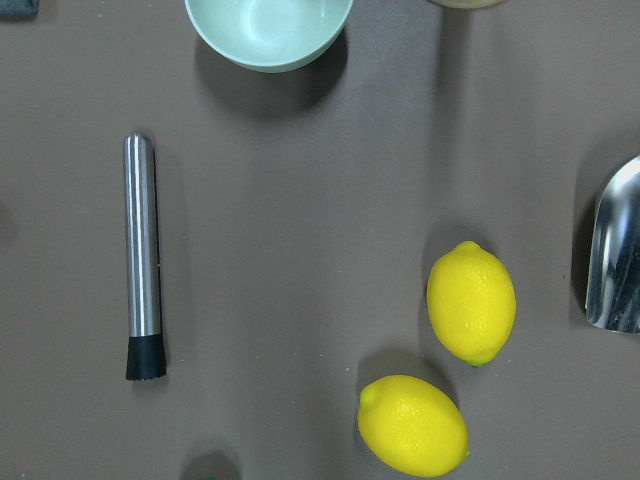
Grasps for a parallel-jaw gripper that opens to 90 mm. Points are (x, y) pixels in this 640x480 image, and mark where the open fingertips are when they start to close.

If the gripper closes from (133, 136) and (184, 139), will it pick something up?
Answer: No

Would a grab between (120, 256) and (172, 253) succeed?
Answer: Yes

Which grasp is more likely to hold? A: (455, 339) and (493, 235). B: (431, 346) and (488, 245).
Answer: B

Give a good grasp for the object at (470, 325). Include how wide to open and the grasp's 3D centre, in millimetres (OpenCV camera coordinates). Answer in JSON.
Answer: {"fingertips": [[431, 344], [507, 261]], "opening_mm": 87, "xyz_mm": [114, 50, 356]}

